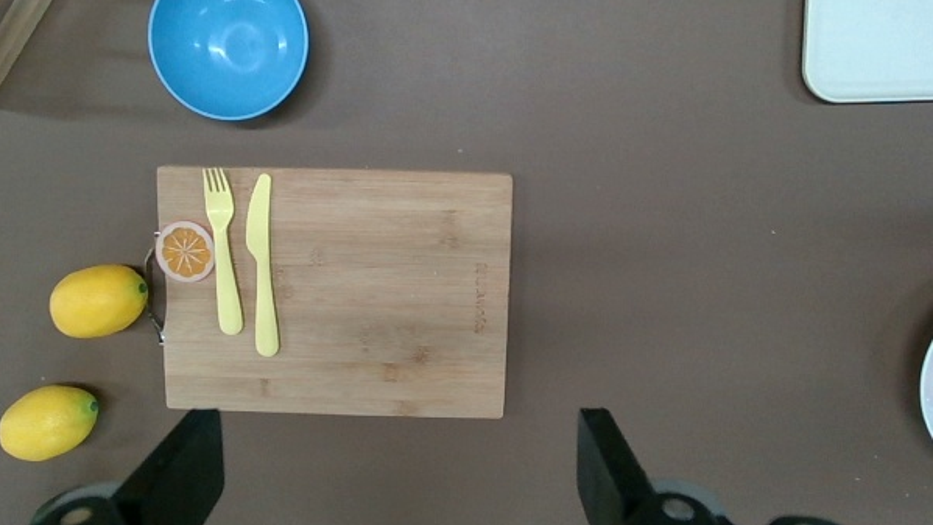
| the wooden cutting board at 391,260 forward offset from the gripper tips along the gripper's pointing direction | 0.40 m. |
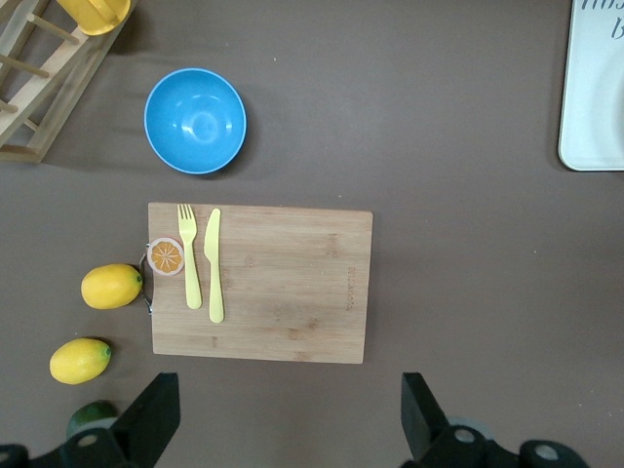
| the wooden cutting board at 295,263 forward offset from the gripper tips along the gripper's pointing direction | 0.40 m. |
